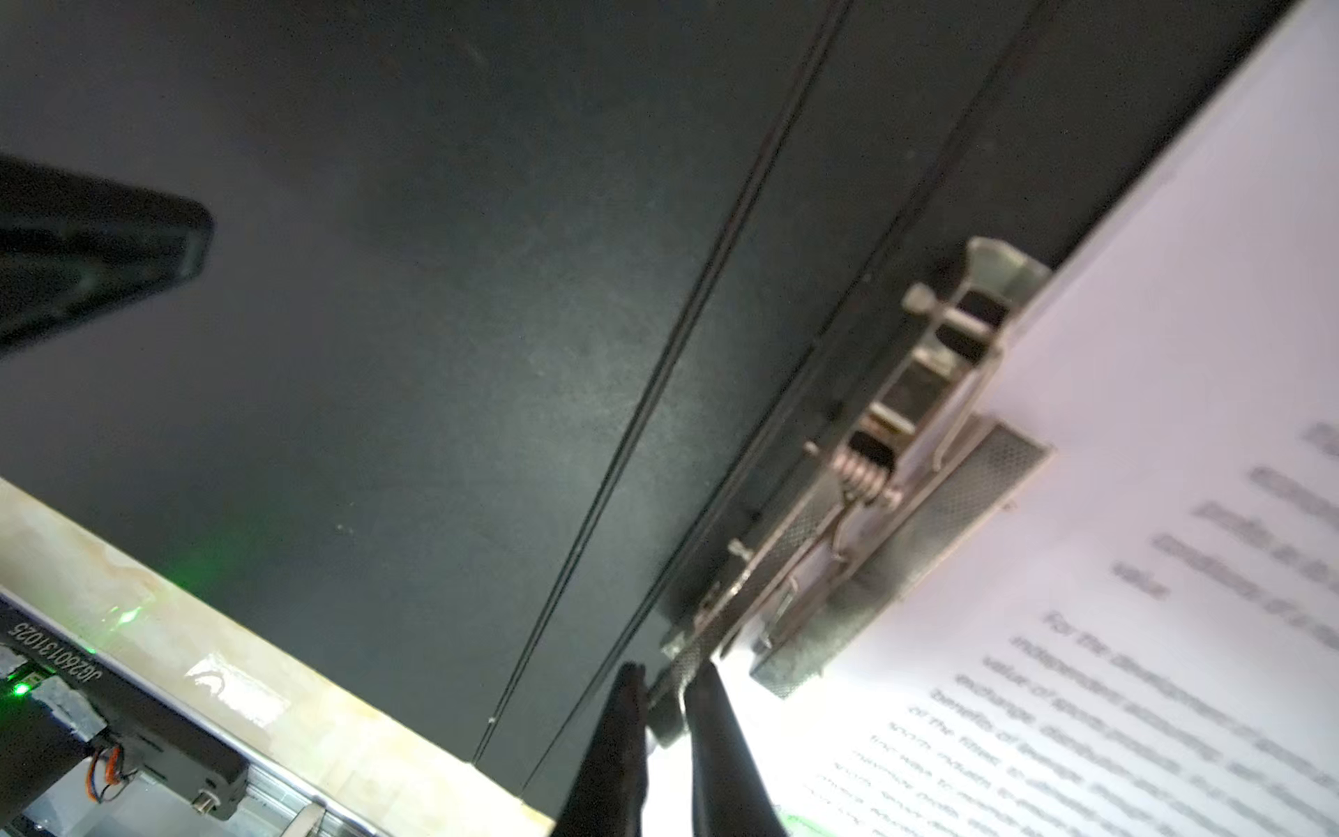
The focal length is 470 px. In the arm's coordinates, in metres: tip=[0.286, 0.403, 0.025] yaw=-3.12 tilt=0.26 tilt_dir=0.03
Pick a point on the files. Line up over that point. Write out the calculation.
Files: pixel (1160, 508)
Where the gripper would land: (673, 635)
Gap right in the picture: about 0.070 m
Gap up in the picture: about 0.048 m
Picture right, in the arm's axes = (cos(yaw), sin(yaw)) = (cos(-3.12), sin(-3.12)) = (-1.000, -0.022)
Picture up, in the arm's axes = (-sin(yaw), cos(yaw)) = (0.022, -1.000)
Move = gap right * picture right + gap up * picture up = 0.070 * (-1.000, -0.022) + 0.048 * (0.022, -1.000) = (-0.069, -0.050) m
Target = tip + move = (0.286, 0.403) + (-0.069, -0.050) = (0.217, 0.353) m
Length of the move = sqrt((-0.069)^2 + (-0.050)^2) = 0.085 m
Lined up to begin with (within 0.02 m)? 0.085 >= 0.02, so no
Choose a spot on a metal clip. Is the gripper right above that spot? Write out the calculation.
Metal clip: pixel (905, 471)
Where the gripper would land: (673, 635)
Gap right in the picture: about 0.037 m
Gap up in the picture: about 0.048 m
Picture right, in the arm's axes = (cos(yaw), sin(yaw)) = (cos(-3.12), sin(-3.12)) = (-1.000, -0.022)
Picture up, in the arm's axes = (-sin(yaw), cos(yaw)) = (0.022, -1.000)
Move = gap right * picture right + gap up * picture up = 0.037 * (-1.000, -0.022) + 0.048 * (0.022, -1.000) = (-0.036, -0.049) m
Target = tip + move = (0.286, 0.403) + (-0.036, -0.049) = (0.250, 0.354) m
Length of the move = sqrt((-0.036)^2 + (-0.049)^2) = 0.061 m
Lined up (within 0.02 m)? 0.061 >= 0.02, so no
